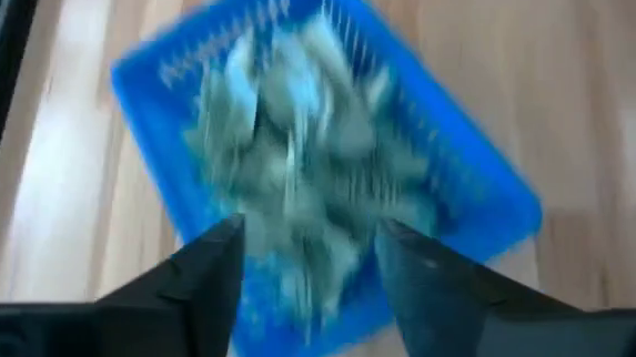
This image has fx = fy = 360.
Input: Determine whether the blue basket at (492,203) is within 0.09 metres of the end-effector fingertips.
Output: Yes.
